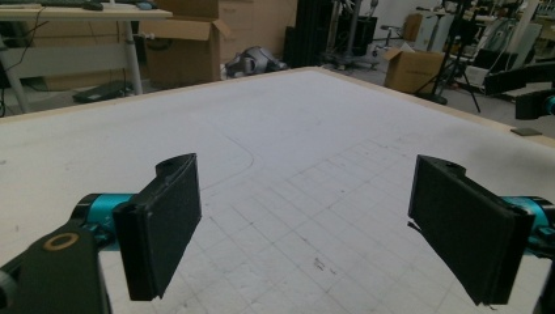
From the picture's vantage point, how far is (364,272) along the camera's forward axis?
0.179 meters

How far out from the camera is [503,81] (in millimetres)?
324

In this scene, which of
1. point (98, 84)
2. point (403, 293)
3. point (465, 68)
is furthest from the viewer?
point (465, 68)

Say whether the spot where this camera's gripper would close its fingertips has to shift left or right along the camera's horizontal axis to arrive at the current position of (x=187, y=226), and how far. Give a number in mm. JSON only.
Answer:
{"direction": "left", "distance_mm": 37}

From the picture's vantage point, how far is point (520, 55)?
2736 millimetres

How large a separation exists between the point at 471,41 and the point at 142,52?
3241 mm

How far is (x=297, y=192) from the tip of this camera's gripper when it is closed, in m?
0.132

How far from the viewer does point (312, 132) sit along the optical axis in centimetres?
34.7

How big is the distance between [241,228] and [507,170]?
29.7 cm

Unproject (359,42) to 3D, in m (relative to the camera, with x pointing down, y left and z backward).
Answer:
(-1.486, -1.056, -3.671)

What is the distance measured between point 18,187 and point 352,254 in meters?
0.258

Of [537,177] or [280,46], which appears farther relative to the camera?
[280,46]

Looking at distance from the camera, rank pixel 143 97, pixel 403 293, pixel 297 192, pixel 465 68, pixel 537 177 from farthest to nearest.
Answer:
pixel 465 68
pixel 143 97
pixel 537 177
pixel 297 192
pixel 403 293

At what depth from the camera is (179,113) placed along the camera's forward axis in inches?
14.47

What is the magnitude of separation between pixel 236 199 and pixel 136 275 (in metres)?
0.164

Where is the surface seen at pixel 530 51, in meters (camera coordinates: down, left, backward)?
(-1.041, -2.498, -2.788)

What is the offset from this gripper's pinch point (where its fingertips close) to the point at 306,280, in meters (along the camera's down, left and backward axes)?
(0.067, -0.008, -0.057)

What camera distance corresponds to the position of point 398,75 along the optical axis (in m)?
2.615

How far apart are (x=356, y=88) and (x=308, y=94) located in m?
0.115

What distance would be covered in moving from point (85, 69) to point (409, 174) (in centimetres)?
195.5

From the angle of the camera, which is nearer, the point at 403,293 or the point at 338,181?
the point at 403,293

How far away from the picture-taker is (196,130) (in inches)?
12.92

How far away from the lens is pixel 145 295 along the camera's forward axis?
67 mm

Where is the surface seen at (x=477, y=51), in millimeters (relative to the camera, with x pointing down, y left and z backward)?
(-1065, -2013, -2845)

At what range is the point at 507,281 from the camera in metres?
0.063

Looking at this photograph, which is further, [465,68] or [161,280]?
[465,68]

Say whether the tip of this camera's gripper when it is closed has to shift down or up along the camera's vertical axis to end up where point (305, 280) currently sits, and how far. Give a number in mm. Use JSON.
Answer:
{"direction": "down", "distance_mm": 67}
